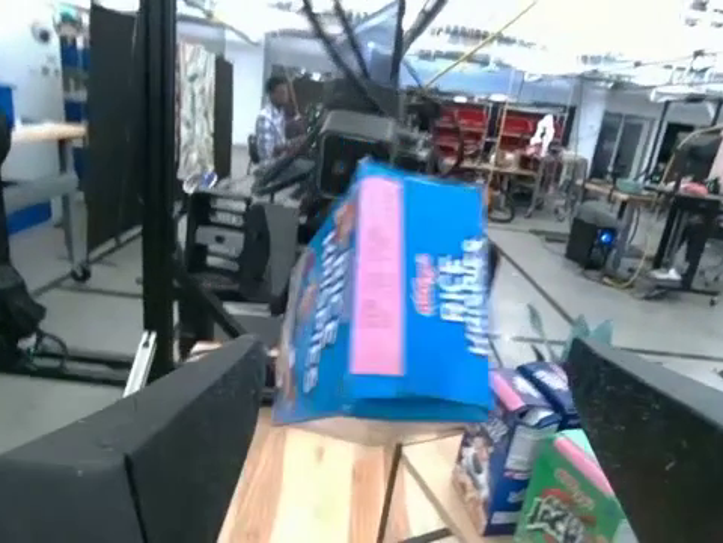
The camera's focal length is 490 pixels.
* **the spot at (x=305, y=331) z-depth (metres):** 0.17
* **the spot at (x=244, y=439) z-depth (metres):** 0.10
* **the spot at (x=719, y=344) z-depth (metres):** 3.30
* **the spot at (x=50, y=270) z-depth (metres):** 3.17
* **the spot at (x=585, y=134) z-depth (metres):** 5.27
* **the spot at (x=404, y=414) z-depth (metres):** 0.12
